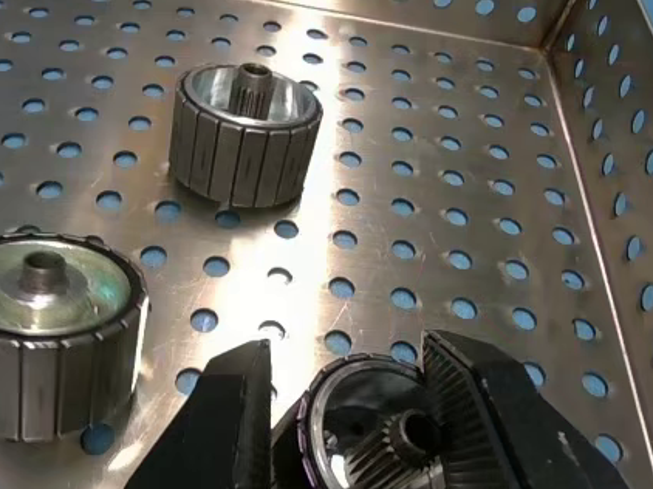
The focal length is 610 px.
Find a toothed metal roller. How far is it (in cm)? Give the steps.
Pixel: (36, 314)
Opposite edges: (37, 234), (37, 440)
Size in the image = 440 - 234 = 206 px
Physical size ~ 3.9 cm
Depth = focal length * physical size / size in the image = 610 * 3.9 / 206 = 11.5 cm
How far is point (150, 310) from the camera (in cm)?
14.5
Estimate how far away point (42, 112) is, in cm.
17.9
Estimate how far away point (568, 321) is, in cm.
16.2
